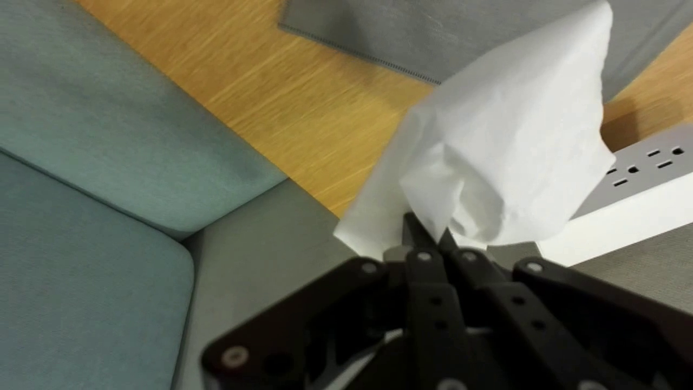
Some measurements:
1. distance from camera to the grey mat located at column 461, row 27? Answer in inches. A rough figure will do.
10 inches
2. Is it the white box located at column 623, row 211 or the napkin located at column 509, row 125 that's farther from the camera?
The white box
3. Is pixel column 369, row 96 out past 25 inches from the camera?
No
4. Between the napkin located at column 509, row 125 and the white box located at column 623, row 211, how far is it? Answer in inches. A rough figure will do.
9 inches
5. What's the depth of pixel column 93, row 39 in this frame? Answer in inches. A rough figure will do.
20 inches
